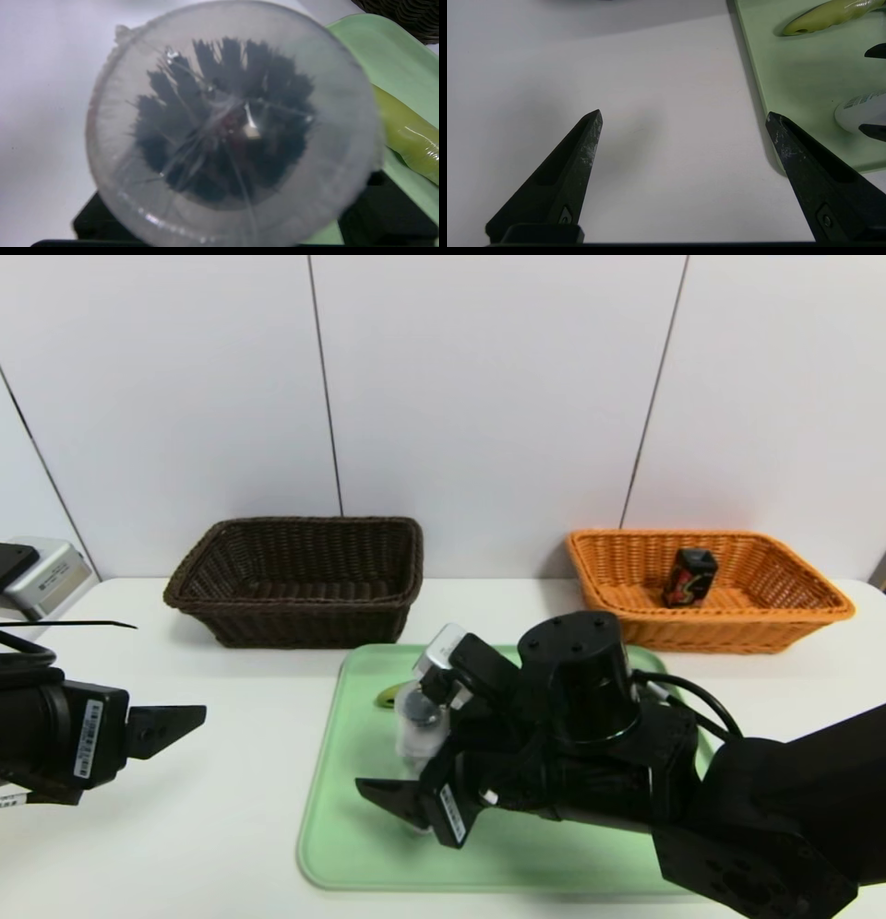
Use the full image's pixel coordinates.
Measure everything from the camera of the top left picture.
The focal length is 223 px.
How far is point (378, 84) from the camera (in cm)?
19.6
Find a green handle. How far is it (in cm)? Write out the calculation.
Pixel: (408, 136)
Edge pixels: (394, 150), (420, 115)
Span in the image = √((420 - 394)² + (150 - 115)²) = 44 px
Actual span ≈ 2.9 cm
Distance from the camera = focal length × actual span / span in the image = 223 × 2.9 / 44 = 14.7 cm
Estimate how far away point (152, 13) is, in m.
0.26
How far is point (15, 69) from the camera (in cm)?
24.7
